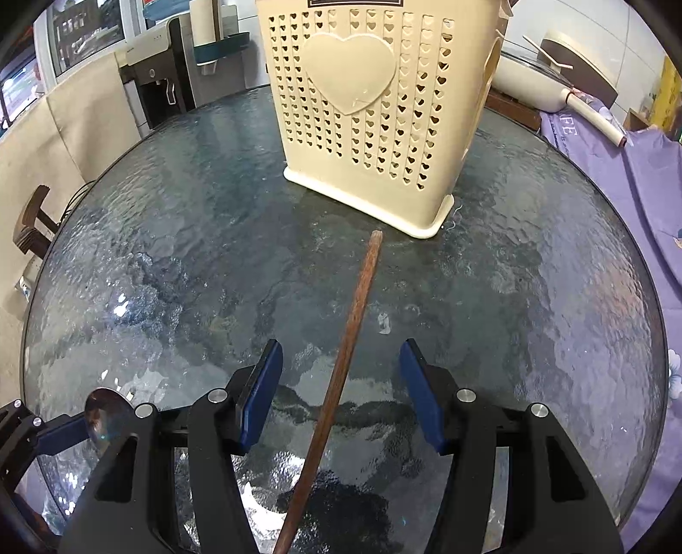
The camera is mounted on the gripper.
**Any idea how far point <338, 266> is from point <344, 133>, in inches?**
About 3.2in.

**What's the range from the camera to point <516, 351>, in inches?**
About 5.0in.

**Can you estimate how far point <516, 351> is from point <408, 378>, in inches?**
About 3.1in.

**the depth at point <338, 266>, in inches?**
About 6.3in.

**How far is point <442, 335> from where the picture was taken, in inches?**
About 5.3in.

